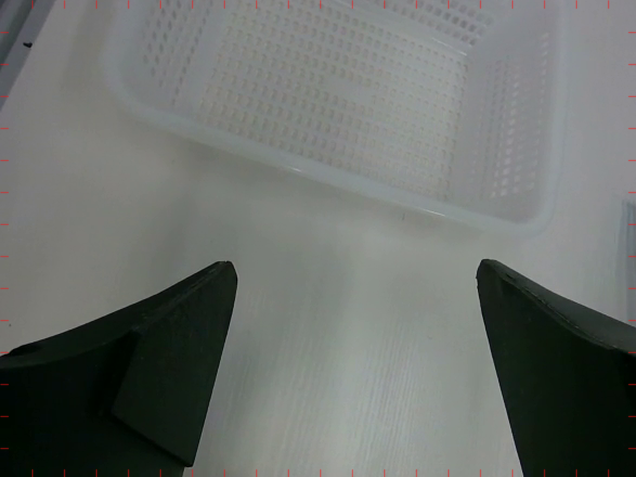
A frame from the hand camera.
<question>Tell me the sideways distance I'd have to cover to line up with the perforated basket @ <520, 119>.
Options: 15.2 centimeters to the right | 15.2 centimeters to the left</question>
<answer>15.2 centimeters to the right</answer>
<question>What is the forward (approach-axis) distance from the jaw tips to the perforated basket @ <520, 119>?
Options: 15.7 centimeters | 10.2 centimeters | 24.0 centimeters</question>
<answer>24.0 centimeters</answer>
